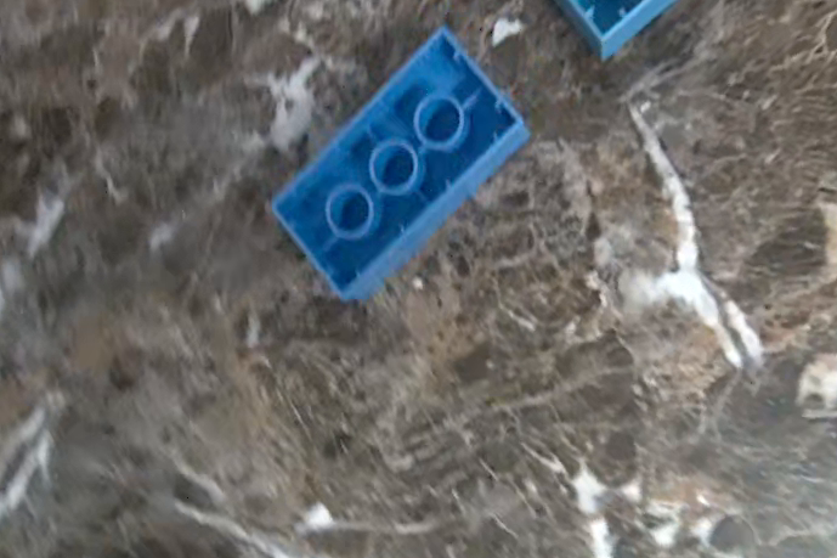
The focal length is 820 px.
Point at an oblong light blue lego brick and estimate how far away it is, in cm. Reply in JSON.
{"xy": [435, 133], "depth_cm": 21.8}
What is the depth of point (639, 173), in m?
0.220
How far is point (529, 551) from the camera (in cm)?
22.9
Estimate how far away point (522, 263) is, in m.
0.228
